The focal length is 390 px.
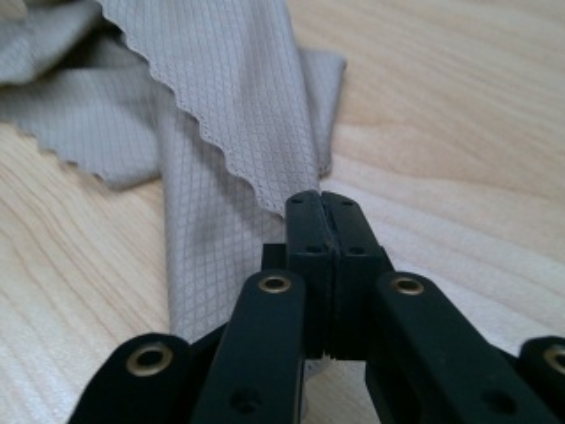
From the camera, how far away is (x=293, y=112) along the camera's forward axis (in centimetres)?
11.3

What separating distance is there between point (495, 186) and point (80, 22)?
167 millimetres

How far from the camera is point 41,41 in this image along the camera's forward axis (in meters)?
0.154

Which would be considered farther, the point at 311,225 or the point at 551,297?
the point at 551,297

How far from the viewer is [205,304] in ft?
0.310

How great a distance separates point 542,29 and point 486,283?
0.443 ft

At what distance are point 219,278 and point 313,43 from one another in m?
0.121

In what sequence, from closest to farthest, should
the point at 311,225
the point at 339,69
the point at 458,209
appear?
1. the point at 311,225
2. the point at 458,209
3. the point at 339,69

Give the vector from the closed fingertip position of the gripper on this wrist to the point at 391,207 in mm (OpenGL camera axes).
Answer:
(26, 8, -16)

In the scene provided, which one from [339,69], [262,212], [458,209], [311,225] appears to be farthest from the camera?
[339,69]

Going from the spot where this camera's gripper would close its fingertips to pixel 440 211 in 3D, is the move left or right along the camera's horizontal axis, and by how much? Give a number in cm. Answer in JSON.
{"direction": "right", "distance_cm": 4.2}

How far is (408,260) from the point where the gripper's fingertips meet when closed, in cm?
3.1

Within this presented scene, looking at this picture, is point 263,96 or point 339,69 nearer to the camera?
point 263,96

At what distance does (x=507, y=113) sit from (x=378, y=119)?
5.1 cm

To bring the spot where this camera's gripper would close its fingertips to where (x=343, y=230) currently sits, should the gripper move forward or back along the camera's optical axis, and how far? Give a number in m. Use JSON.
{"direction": "back", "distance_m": 0.031}

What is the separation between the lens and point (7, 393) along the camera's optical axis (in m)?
0.102

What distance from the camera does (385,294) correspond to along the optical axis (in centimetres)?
6.6

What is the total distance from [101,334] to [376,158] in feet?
0.345

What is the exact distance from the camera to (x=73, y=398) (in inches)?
3.98

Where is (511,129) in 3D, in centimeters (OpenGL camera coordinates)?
(8.7, 3.1, -14.4)

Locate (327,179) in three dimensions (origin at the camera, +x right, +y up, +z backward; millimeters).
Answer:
(16, 11, -134)

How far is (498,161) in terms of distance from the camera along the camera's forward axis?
5.37 inches

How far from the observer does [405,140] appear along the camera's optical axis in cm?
14.2

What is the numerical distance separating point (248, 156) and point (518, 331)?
91 millimetres

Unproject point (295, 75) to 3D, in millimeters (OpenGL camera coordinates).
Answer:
(4, 43, -120)

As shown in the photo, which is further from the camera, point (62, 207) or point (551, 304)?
point (62, 207)

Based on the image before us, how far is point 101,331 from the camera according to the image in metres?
0.110
